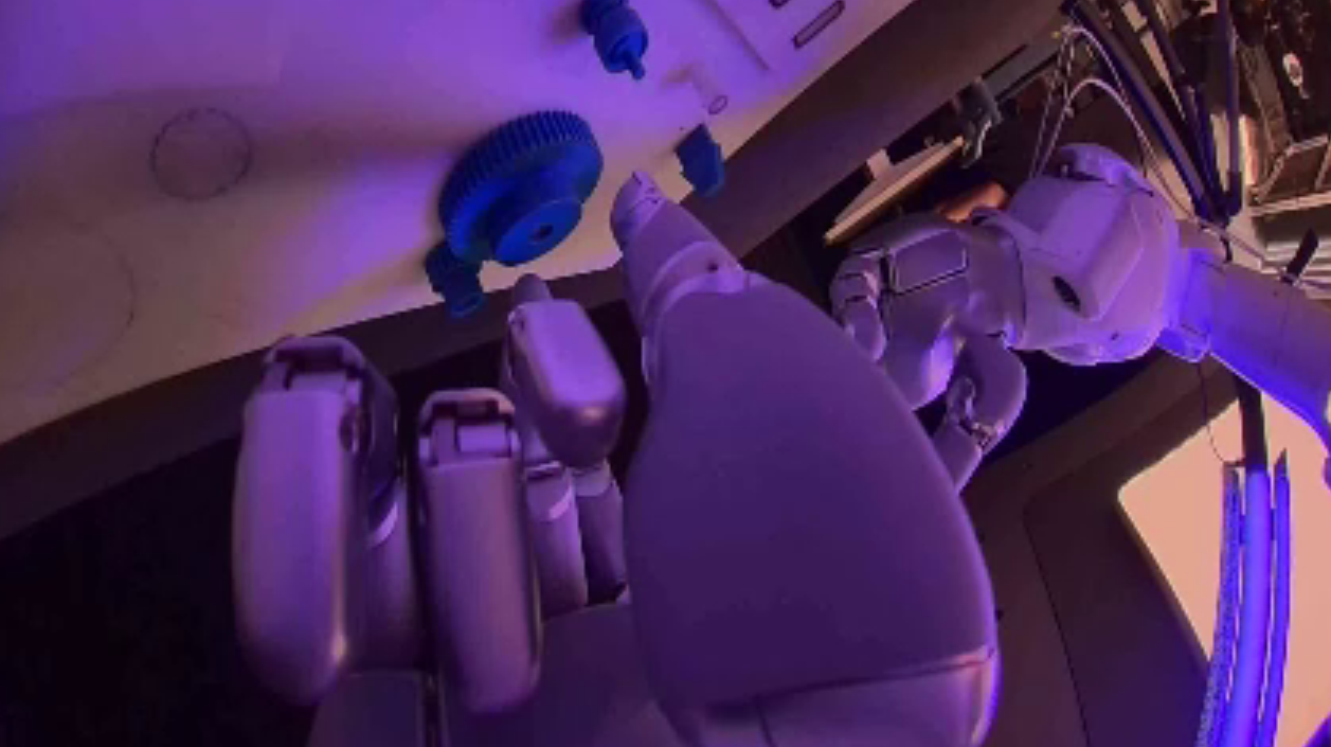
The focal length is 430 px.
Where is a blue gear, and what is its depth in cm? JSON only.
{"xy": [516, 192], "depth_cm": 12.9}
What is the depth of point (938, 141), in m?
1.25
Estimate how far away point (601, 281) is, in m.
0.34
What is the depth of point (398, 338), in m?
0.21
